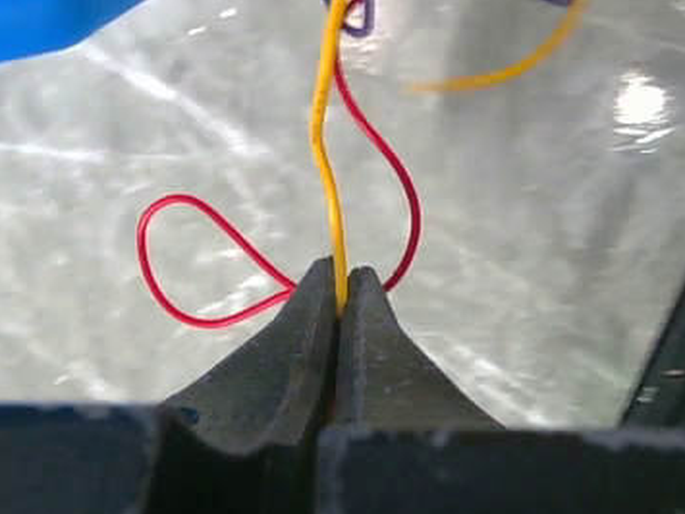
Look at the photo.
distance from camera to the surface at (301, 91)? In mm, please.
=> around 194 millimeters
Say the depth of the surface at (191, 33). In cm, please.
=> around 19.3 centimeters
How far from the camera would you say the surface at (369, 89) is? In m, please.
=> around 0.189 meters
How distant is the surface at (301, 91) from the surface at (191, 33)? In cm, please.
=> around 3.2 centimeters
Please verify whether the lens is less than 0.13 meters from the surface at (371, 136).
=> no
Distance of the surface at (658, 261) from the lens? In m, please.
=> around 0.196 meters
